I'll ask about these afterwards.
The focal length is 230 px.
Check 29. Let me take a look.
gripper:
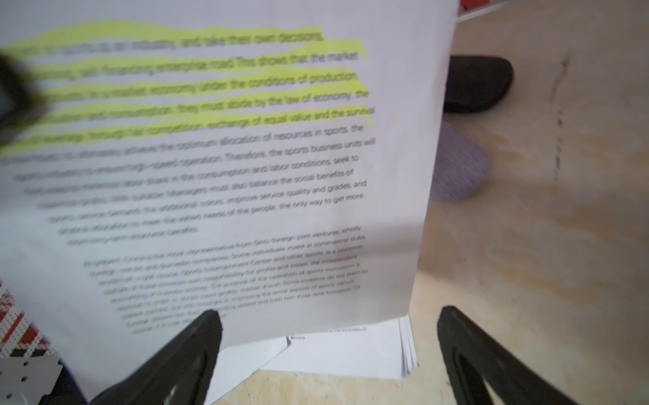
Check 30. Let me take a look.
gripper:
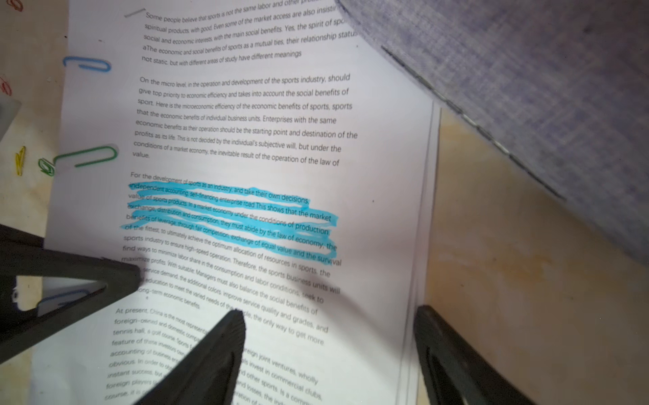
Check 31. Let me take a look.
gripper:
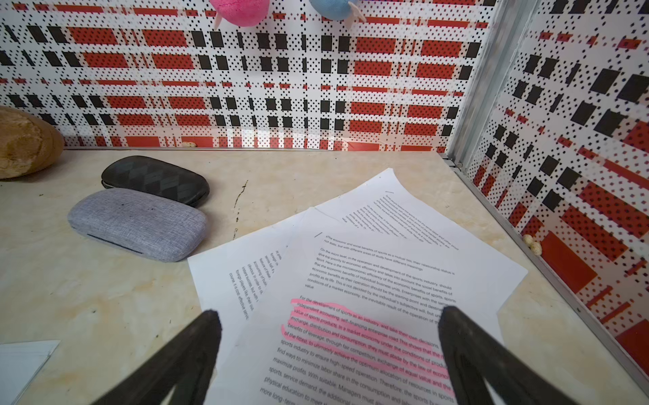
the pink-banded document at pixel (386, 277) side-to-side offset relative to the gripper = Right 2.5 in.
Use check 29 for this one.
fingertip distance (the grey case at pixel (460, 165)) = 7.9 in.
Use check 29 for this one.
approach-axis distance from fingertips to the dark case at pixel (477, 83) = 8.8 in.
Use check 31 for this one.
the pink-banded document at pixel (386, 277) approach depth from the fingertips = 4.8 in.
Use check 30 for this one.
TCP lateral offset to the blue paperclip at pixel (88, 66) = Left 7.1 in.
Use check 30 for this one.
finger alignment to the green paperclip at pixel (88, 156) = Left 7.1 in, up 1.5 in.
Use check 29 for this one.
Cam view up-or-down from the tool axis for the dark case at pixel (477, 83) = Up.
